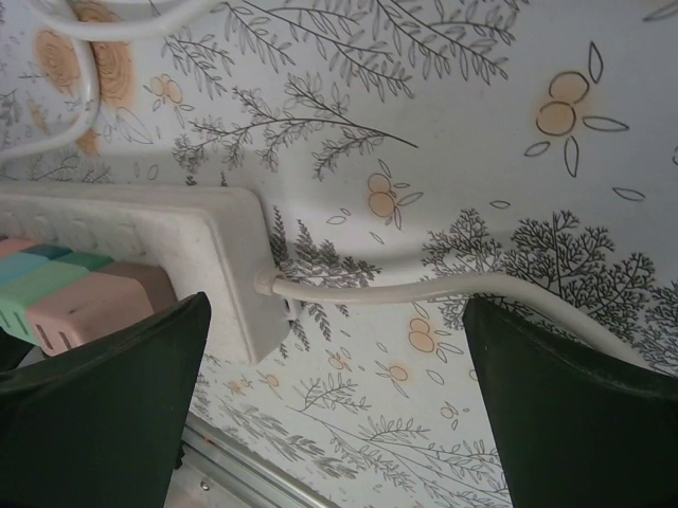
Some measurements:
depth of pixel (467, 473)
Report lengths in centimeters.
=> 19
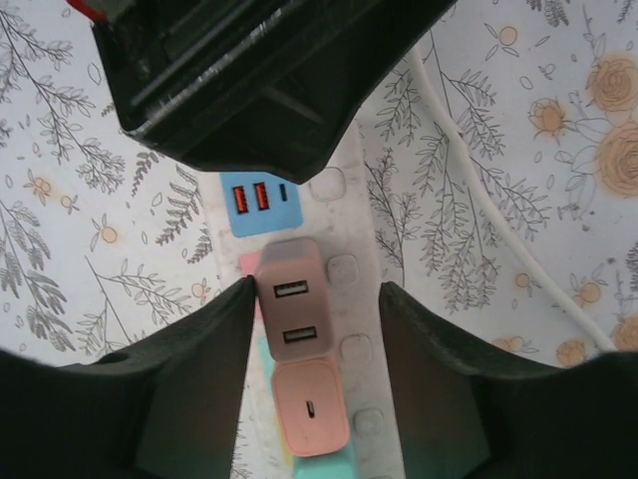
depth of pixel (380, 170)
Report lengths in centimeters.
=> 21
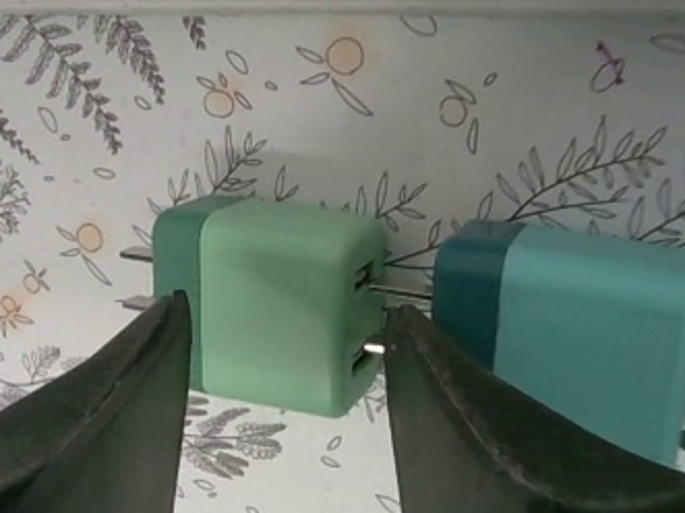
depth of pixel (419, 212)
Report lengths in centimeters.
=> 18
